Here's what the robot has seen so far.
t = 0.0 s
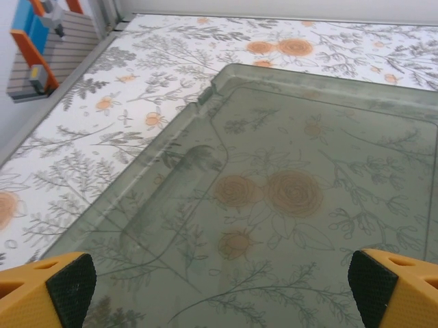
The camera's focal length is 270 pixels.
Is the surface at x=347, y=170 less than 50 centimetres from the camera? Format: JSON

{"answer": true}

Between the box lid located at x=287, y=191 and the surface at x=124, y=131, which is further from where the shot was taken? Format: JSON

{"answer": "surface at x=124, y=131"}

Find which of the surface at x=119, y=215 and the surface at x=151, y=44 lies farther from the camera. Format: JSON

{"answer": "surface at x=151, y=44"}

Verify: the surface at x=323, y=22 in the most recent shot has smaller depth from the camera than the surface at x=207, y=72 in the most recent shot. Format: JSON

{"answer": false}

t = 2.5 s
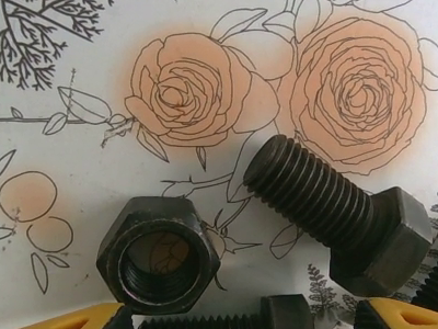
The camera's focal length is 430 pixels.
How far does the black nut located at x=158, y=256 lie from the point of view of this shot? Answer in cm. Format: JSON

{"answer_cm": 10.5}

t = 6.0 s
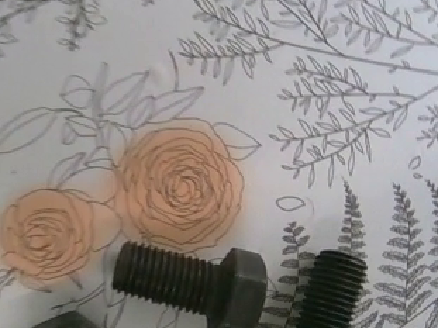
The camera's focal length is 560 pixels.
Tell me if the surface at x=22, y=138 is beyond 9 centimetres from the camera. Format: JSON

{"answer": true}

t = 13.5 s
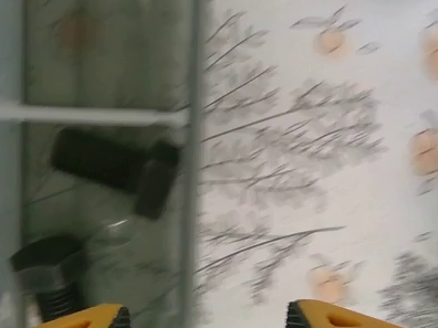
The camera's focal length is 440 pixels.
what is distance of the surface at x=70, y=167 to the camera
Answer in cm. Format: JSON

{"answer_cm": 13.8}

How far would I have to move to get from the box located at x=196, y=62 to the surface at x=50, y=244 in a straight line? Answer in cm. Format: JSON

{"answer_cm": 8.3}

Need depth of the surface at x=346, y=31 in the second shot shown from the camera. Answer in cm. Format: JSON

{"answer_cm": 10.1}

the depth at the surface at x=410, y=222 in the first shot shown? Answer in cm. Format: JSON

{"answer_cm": 17.1}

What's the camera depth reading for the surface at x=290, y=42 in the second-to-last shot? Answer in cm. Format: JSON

{"answer_cm": 18.1}

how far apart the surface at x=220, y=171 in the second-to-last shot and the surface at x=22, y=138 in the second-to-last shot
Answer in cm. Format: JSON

{"answer_cm": 6.0}

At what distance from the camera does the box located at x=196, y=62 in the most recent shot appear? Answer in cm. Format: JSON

{"answer_cm": 11.1}

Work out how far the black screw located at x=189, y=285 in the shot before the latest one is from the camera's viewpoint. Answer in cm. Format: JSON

{"answer_cm": 14.9}

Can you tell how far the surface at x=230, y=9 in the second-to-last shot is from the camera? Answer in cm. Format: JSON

{"answer_cm": 17.5}

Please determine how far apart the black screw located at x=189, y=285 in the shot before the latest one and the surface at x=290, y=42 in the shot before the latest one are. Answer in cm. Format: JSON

{"answer_cm": 8.3}

